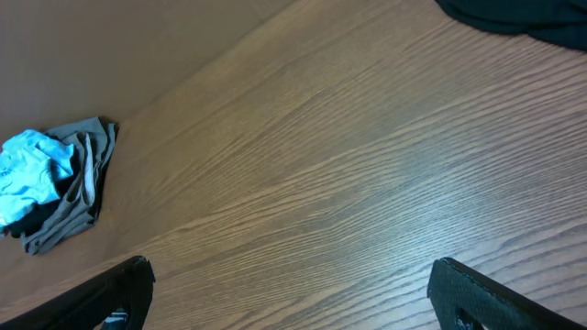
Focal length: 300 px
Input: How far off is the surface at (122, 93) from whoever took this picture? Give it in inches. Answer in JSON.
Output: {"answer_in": 27.8}
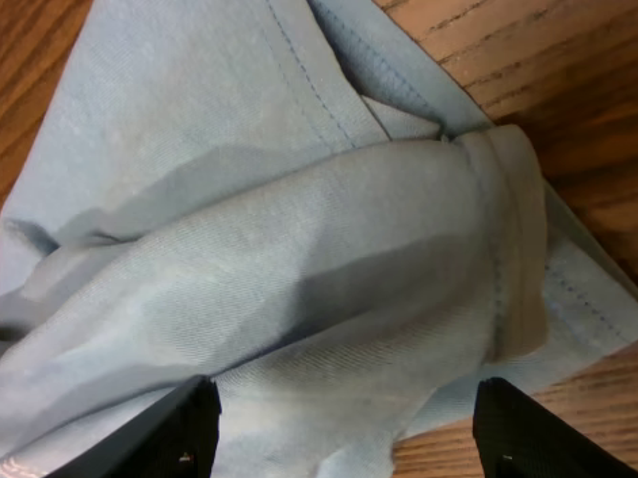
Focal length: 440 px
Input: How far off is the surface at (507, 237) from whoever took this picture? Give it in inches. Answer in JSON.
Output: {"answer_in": 4.2}
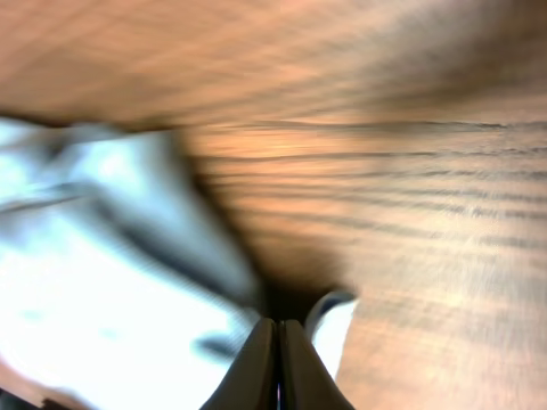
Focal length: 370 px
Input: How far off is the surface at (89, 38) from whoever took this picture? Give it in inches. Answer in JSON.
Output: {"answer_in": 5.4}
